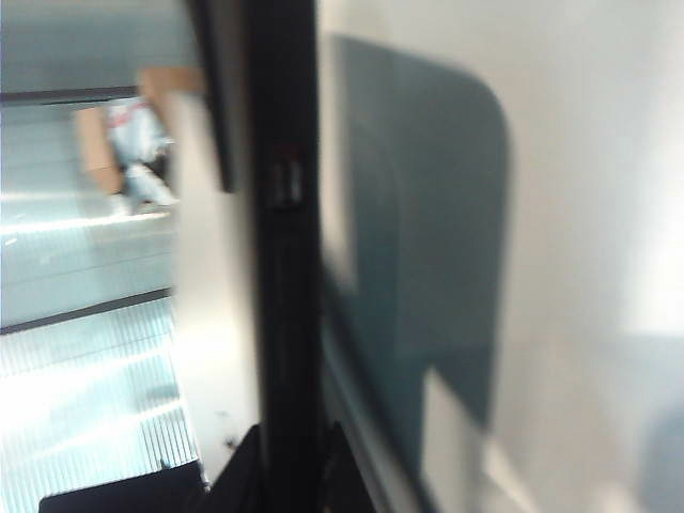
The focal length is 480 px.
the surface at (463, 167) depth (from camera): 8.2 cm
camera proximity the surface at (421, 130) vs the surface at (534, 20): the surface at (534, 20)
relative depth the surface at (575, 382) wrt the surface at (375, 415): -5.3 cm
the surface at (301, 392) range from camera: 7.7 cm
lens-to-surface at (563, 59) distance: 6.2 cm
